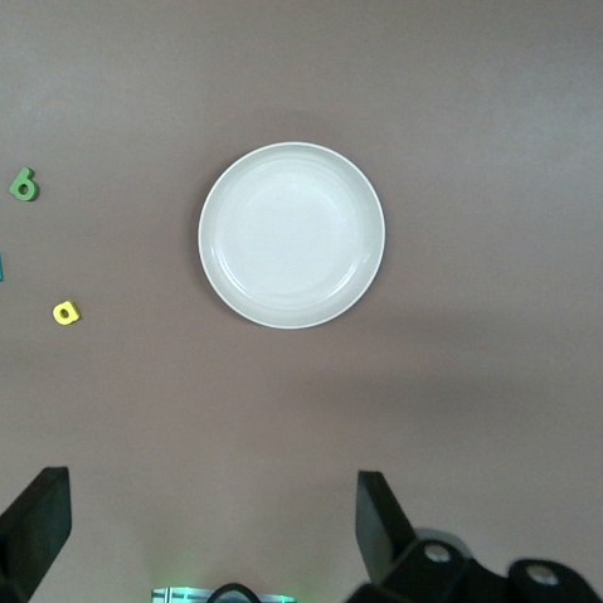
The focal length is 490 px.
Question: The beige plate seen at (291, 236) — how far ahead of the fingertips along the approach axis? Roughly is fine. Don't use digits.
Answer: fifteen inches

Question: What up/down adjustment of the end effector, in its own frame, centers it on the beige plate seen at (291, 236)? Roughly is fine. Don't use digits.
Answer: up by four inches

Question: Left or right: where is the beige plate seen at (291, 236) relative to the jaws?
Answer: right

